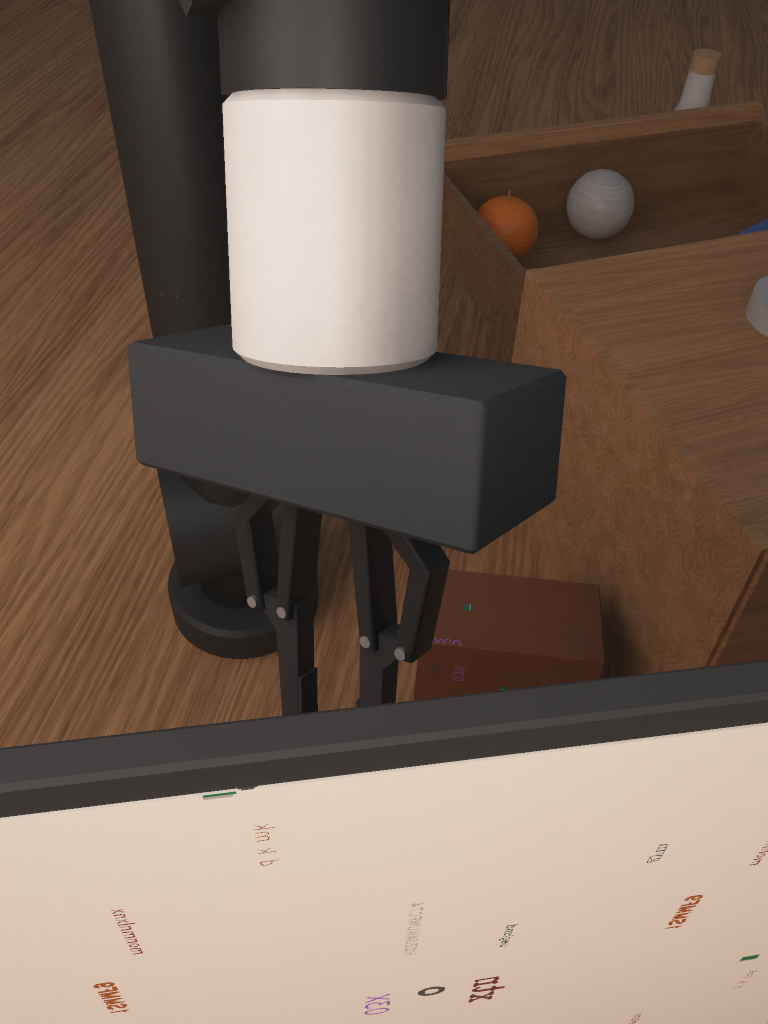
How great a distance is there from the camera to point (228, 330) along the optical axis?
35.0cm

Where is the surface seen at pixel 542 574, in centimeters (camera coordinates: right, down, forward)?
(13.4, 5.3, 77.4)

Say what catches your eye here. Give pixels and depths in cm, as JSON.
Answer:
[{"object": "ball", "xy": [600, 204], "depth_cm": 89.2}]

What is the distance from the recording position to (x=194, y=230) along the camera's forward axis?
0.519m

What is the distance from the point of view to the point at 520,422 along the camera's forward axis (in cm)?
27.1

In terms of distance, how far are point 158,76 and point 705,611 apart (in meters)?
0.442

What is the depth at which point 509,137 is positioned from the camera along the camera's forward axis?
0.899 m

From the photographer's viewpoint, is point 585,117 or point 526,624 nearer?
point 526,624

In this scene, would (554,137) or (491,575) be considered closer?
(491,575)

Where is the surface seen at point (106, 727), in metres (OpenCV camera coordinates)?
(-0.201, 0.156, 0.662)

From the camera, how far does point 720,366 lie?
2.062ft

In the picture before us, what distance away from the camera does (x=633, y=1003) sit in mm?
289

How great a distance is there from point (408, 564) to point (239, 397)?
79 mm

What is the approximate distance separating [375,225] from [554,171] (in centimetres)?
74.2

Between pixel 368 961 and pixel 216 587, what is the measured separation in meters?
0.479

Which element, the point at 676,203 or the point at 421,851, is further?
the point at 676,203

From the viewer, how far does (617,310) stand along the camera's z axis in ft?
2.207

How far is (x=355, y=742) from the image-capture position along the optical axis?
14.9cm
